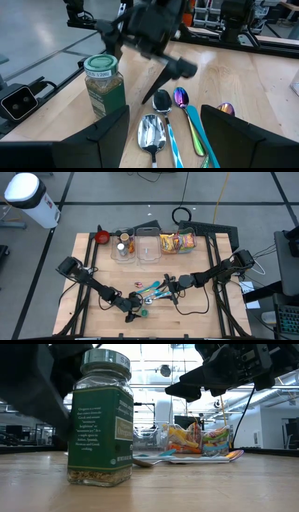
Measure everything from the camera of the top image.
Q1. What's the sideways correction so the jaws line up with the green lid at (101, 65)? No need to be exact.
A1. left: 74 mm

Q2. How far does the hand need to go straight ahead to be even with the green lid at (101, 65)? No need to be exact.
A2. 95 mm

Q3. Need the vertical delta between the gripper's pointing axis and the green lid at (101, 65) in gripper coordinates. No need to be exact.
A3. up: 10 mm

